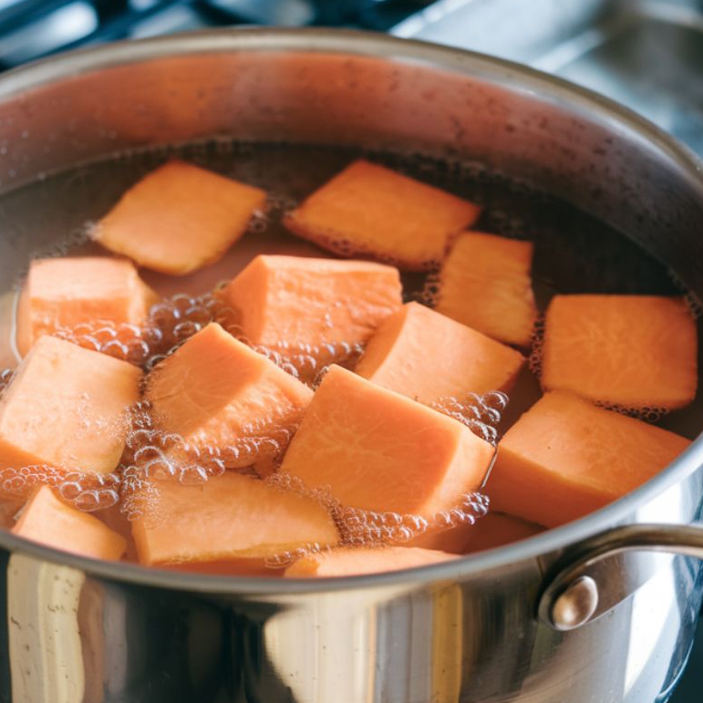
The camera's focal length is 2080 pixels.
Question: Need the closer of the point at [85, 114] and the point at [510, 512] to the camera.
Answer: the point at [510, 512]

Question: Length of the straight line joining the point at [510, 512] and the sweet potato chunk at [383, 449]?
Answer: 3.5 centimeters

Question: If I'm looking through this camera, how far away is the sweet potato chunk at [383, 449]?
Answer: 49.7 centimeters

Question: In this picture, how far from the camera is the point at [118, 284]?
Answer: 56.2 centimeters

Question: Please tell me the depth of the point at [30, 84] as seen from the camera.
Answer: 56.9 centimeters

